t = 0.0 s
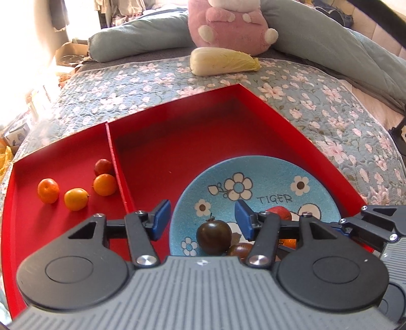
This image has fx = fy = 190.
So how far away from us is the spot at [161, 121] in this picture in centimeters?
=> 29.4 cm
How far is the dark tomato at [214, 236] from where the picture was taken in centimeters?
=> 17.3 cm
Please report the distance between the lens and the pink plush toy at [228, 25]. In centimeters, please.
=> 51.7 cm
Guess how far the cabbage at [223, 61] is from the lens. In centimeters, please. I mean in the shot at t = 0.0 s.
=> 46.1 cm
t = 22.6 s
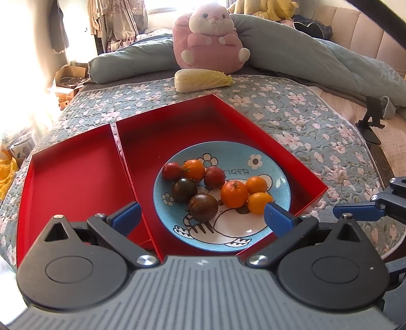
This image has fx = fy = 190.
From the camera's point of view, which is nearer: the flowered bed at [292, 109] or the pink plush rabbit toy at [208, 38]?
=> The flowered bed
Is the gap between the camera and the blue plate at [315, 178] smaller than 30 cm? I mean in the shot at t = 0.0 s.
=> Yes
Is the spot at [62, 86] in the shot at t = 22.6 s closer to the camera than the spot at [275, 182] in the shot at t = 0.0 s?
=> No
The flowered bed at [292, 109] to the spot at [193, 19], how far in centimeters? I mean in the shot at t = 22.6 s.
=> 53.1 cm
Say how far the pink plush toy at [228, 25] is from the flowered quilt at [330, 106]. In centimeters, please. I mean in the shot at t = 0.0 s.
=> 41.4 cm
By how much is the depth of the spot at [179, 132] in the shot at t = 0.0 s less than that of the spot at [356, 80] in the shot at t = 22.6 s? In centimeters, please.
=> 28.1 cm
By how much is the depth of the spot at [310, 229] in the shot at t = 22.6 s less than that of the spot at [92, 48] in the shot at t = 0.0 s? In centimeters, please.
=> 50.6 cm
